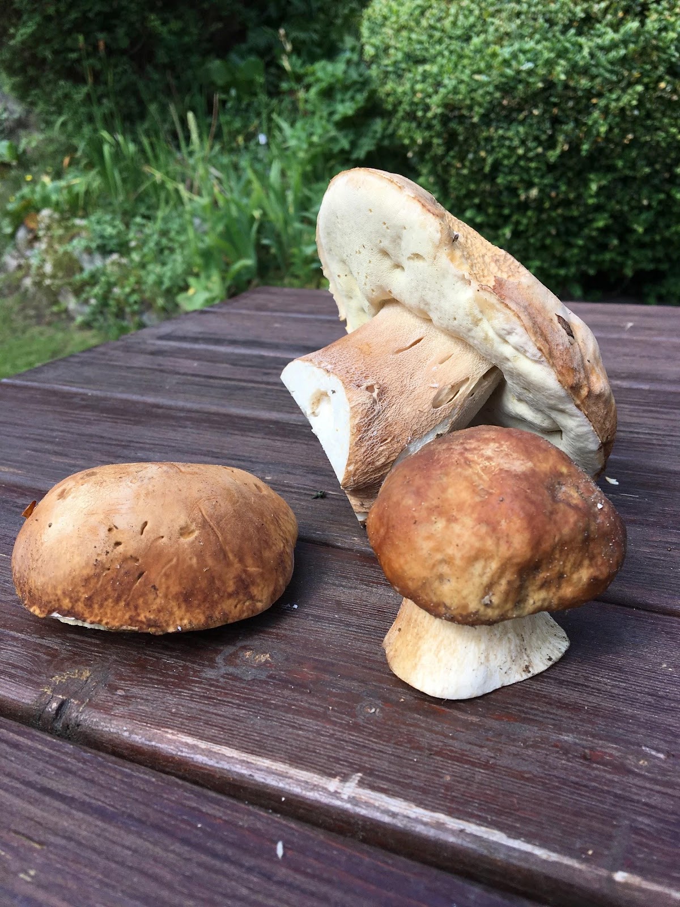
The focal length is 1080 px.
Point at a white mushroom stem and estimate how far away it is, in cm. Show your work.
Location: (386, 395)
Edge pixels: (317, 437), (470, 347)
Size in pixels = √((470 − 317)² + (437 − 347)²) = 178 px
Physical size ≈ 7.2 cm
Distance = focal length × physical size / size in pixels = 1080 × 7.2 / 178 = 43.7 cm
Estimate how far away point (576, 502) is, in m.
0.354
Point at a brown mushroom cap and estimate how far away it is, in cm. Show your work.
Location: (156, 547)
Edge pixels: (12, 558), (294, 539)
Size in pixels = √((294 − 12)² + (558 − 539)²) = 283 px
Physical size ≈ 10.1 cm
Distance = focal length × physical size / size in pixels = 1080 × 10.1 / 283 = 38.5 cm
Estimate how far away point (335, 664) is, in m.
0.388
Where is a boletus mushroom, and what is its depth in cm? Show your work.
Location: (439, 339)
Edge pixels: (317, 244), (605, 459)
Size in pixels = √((605 − 317)² + (459 − 244)²) = 359 px
Physical size ≈ 14.2 cm
Distance = focal length × physical size / size in pixels = 1080 × 14.2 / 359 = 42.7 cm
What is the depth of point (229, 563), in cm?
39.1
